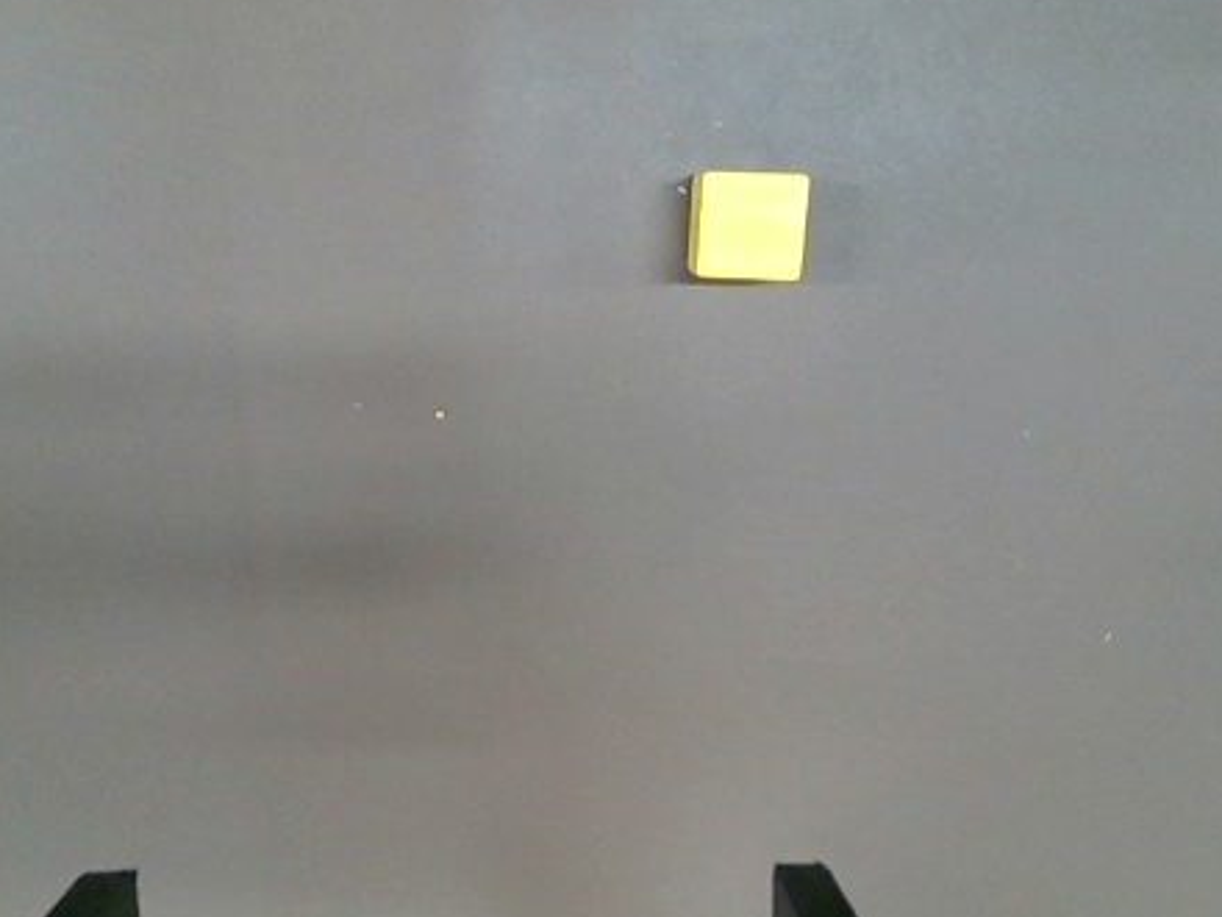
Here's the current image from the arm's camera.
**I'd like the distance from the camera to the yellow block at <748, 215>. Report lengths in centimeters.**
In camera coordinates, the yellow block at <748, 215> has a depth of 51.2 cm.

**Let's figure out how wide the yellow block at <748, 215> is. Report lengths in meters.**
The true width of the yellow block at <748, 215> is 0.053 m.

